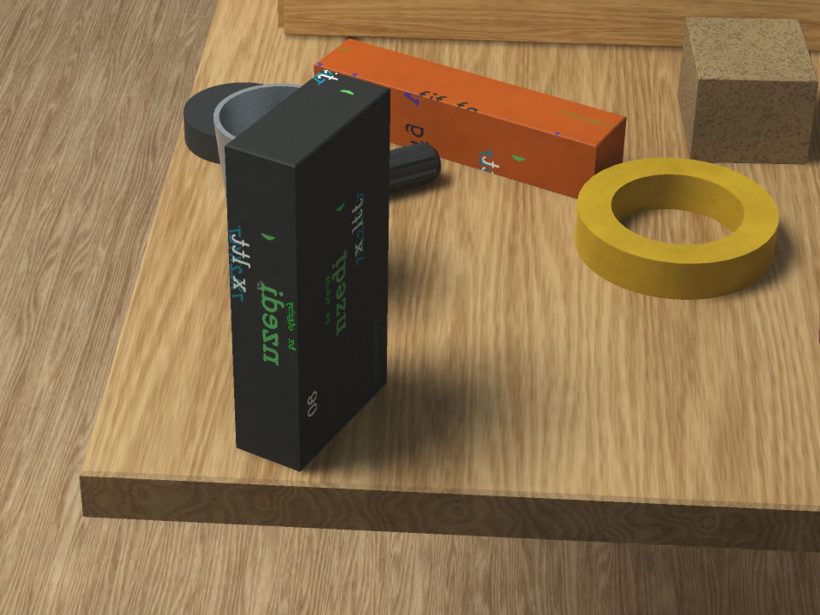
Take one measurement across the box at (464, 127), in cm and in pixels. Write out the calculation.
True size ≈ 5.7 cm
Edge pixels: (454, 162), (479, 75)
Apparent size = √((479 - 454)² + (162 - 75)²) = 91 px
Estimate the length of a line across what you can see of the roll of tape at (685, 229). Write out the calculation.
True size ≈ 11.2 cm
Edge pixels: (576, 217), (775, 239)
Apparent size = √((775 - 576)² + (239 - 217)²) = 200 px
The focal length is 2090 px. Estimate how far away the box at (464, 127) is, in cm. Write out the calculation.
Distance = focal length × true size / apparent size = 2090 × 5.7 / 91 = 130.9 cm
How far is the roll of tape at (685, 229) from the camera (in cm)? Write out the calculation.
Distance = focal length × true size / apparent size = 2090 × 11.2 / 200 = 117.0 cm
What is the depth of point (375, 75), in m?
1.285
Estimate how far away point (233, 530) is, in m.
2.019
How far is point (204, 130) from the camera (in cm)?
126.8
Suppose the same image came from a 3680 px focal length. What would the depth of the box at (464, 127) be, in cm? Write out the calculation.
Distance = focal length × true size / apparent size = 3680 × 5.7 / 91 = 230.5 cm
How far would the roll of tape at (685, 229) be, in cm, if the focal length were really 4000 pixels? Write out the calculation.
Distance = focal length × true size / apparent size = 4000 × 11.2 / 200 = 224.0 cm
